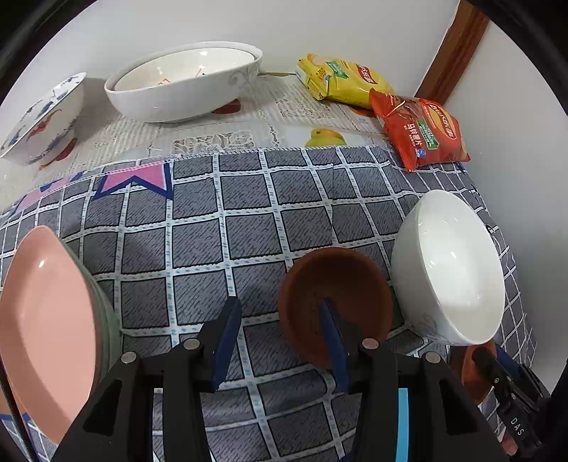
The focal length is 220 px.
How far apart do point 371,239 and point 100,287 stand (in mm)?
219

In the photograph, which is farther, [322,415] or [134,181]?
[134,181]

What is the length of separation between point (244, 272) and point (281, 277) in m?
0.025

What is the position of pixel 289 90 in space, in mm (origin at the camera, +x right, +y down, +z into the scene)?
(14, -238, 269)

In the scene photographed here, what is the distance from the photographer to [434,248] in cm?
15.4

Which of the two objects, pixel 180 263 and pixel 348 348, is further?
pixel 180 263

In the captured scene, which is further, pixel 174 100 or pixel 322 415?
pixel 174 100

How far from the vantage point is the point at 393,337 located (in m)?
0.139

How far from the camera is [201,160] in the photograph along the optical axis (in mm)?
175

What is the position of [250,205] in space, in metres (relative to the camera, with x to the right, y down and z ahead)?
(-0.023, -0.032, 0.167)

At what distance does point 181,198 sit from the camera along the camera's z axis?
160 mm

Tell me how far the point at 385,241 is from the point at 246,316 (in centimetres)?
13.1

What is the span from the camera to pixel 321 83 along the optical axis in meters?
0.234

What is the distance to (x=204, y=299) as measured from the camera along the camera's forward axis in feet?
0.440

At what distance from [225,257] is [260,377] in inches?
3.25

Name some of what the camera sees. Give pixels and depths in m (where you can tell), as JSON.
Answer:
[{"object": "brown bowl", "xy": [334, 284], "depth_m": 0.135}, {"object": "blue-patterned bowl", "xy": [39, 121]}, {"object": "pink plate", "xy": [46, 327]}, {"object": "large white bowl", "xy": [185, 82], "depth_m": 0.135}]

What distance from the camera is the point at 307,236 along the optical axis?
6.42 inches

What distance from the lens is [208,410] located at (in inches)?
3.87
